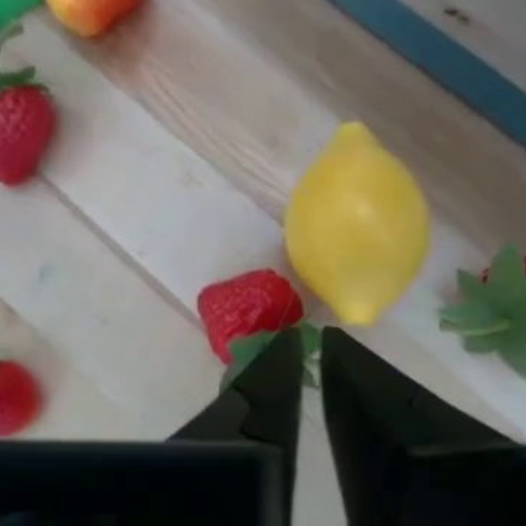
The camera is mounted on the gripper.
1. Would shifting the yellow lemon at (355, 219) to the right, in the camera's view, reduce its clearance from the red strawberry at (253, 310)?
no
2. Between the red strawberry at (253, 310) and the yellow lemon at (355, 219), which has the smaller pixel column number, counting from the image's left edge: the yellow lemon at (355, 219) or the red strawberry at (253, 310)?
the red strawberry
3. A curtain is lowered over the photo from its top edge. Which of the yellow lemon at (355, 219) or the red strawberry at (253, 310) gets covered first?
the yellow lemon
